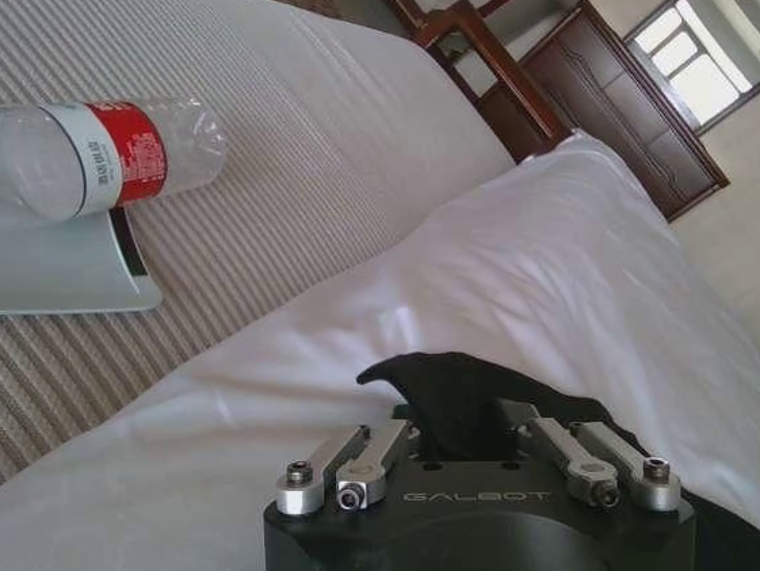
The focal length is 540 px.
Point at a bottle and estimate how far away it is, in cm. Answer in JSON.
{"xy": [72, 160], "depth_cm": 28.5}
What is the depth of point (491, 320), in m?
0.297
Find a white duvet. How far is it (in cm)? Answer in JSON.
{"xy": [552, 273], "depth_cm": 40.8}
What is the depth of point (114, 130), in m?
0.306
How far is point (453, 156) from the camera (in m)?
0.988
